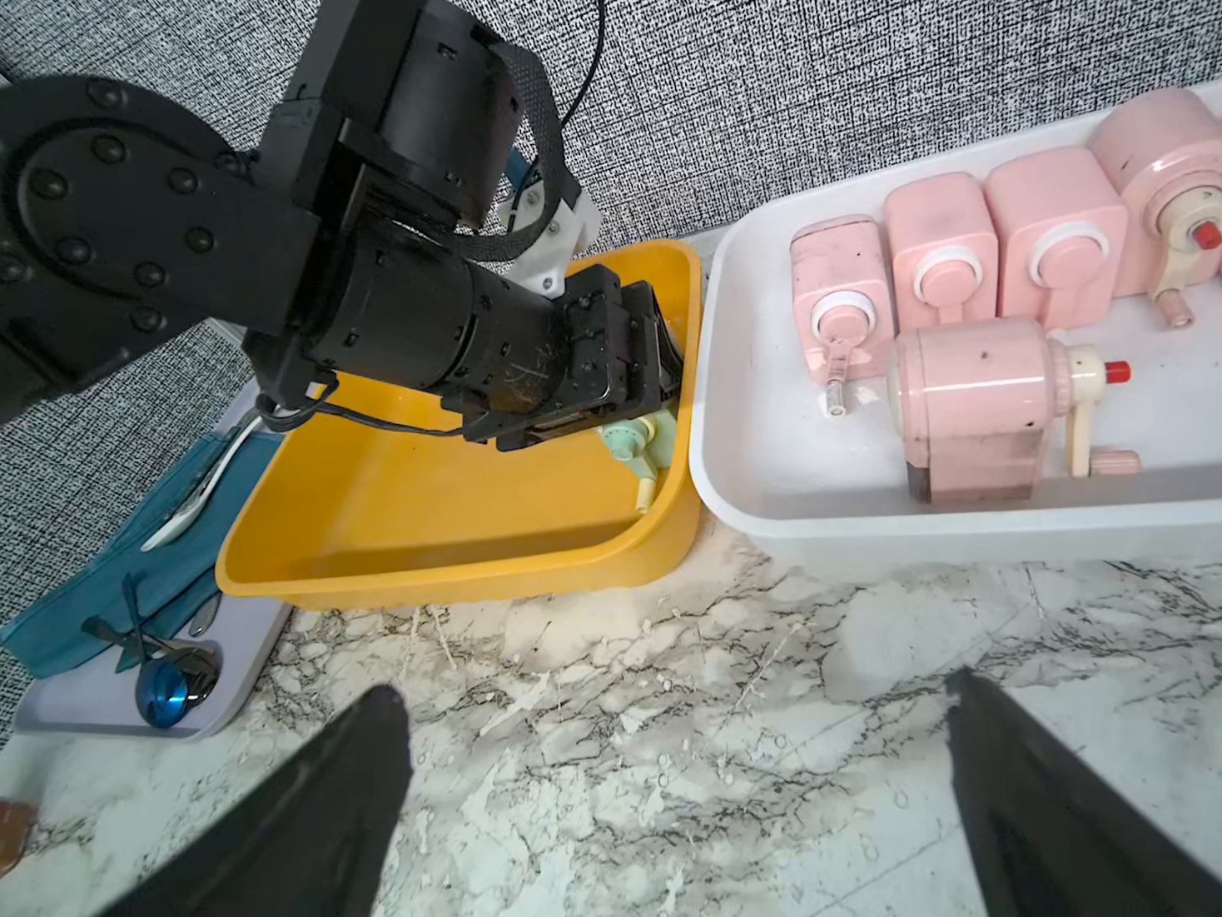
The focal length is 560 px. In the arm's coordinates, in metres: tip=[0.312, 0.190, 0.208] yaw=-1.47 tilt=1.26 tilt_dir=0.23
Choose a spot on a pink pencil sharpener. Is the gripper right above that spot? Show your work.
Pink pencil sharpener: at (1059, 214)
Going straight down, the gripper lands at: (858, 876)
Offset right in the image ≈ 0.167 m
Offset up in the image ≈ 0.238 m
Image right, in the arm's axes = (cos(yaw), sin(yaw)) = (cos(-1.47), sin(-1.47)) = (0.101, -0.995)
Image up, in the arm's axes = (-sin(yaw), cos(yaw)) = (0.995, 0.101)
Move = offset right * image right + offset up * image up = 0.167 * (0.101, -0.995) + 0.238 * (0.995, 0.101) = (0.254, -0.142) m
Target = tip + move = (0.312, 0.190) + (0.254, -0.142) = (0.566, 0.048) m
Distance to move = sqrt(0.254^2 + (-0.142)^2) = 0.291 m
Lined up (within 0.02 m)? 0.291 >= 0.02, so no
